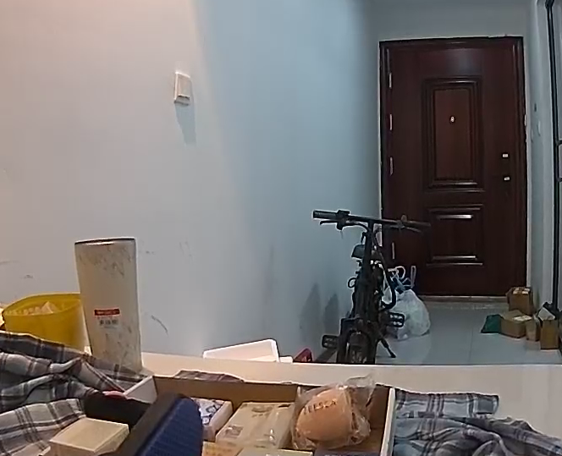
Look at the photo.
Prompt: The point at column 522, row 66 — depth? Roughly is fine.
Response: 3.8m

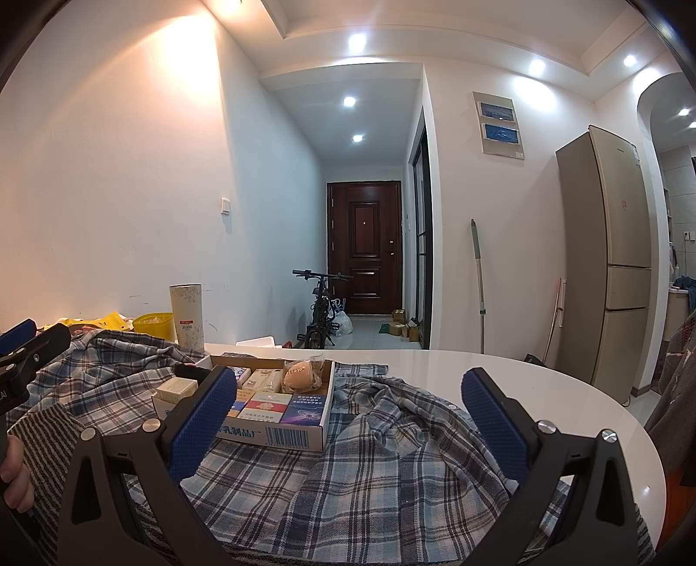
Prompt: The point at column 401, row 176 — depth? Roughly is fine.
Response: 4.0m

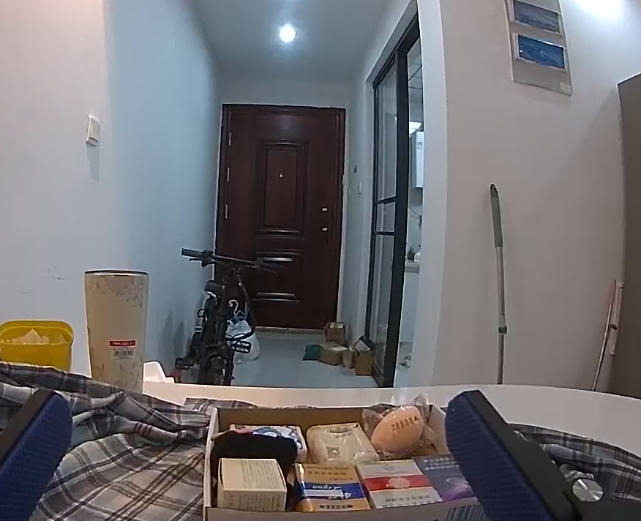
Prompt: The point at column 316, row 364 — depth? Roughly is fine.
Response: 3.3m

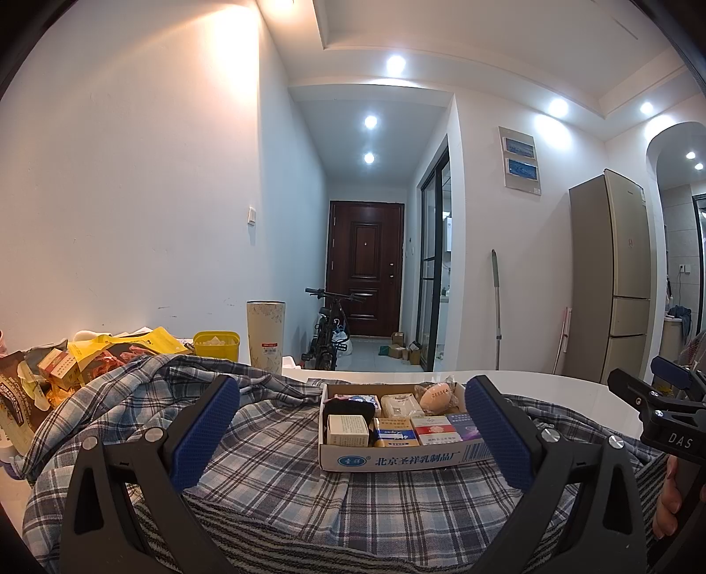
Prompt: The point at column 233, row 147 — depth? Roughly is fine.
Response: 1.0m

